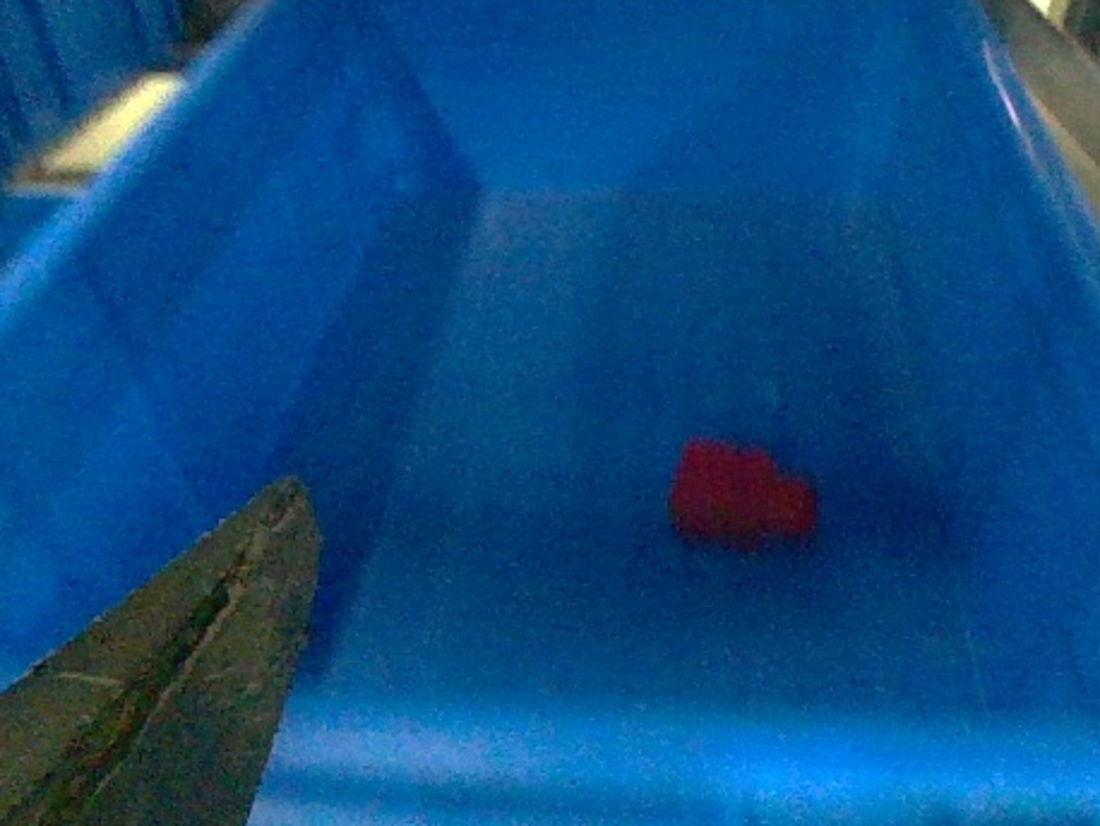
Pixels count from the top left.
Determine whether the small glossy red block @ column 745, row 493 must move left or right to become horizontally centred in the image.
left

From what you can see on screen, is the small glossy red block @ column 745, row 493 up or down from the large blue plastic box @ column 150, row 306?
down

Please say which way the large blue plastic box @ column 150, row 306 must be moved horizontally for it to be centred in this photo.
right

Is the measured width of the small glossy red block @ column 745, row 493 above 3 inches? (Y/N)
N

